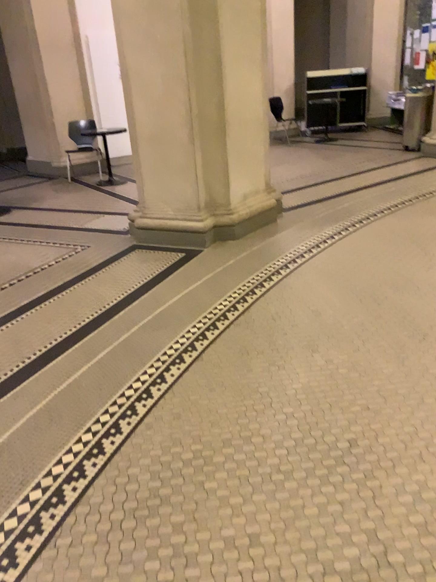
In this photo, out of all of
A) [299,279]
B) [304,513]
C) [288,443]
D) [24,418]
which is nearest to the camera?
[304,513]

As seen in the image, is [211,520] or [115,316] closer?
[211,520]

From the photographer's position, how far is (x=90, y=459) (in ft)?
6.01

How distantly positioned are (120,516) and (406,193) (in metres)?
4.44

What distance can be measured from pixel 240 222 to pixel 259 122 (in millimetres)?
986

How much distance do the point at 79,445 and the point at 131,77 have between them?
118 inches

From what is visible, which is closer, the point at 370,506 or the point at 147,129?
the point at 370,506

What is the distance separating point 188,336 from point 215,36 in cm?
241

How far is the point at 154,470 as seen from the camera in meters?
1.76

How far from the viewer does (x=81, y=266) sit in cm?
376

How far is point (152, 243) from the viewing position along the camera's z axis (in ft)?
13.5

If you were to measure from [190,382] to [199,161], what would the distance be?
2271mm

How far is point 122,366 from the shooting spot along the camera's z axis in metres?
2.43

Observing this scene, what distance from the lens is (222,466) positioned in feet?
5.76

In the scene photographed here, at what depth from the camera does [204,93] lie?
3818 millimetres

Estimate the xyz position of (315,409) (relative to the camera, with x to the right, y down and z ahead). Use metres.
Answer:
(0.41, 0.52, 2.01)

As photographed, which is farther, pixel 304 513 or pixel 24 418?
pixel 24 418

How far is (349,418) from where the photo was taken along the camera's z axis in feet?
6.35

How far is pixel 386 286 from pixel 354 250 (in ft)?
2.24

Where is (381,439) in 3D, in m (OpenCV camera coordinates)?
(0.62, 0.58, 1.82)

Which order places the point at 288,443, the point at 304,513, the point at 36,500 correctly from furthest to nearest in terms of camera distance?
1. the point at 288,443
2. the point at 36,500
3. the point at 304,513

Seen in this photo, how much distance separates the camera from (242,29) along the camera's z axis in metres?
3.84

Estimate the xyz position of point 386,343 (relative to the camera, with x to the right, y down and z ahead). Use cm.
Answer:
(85, 30, 243)
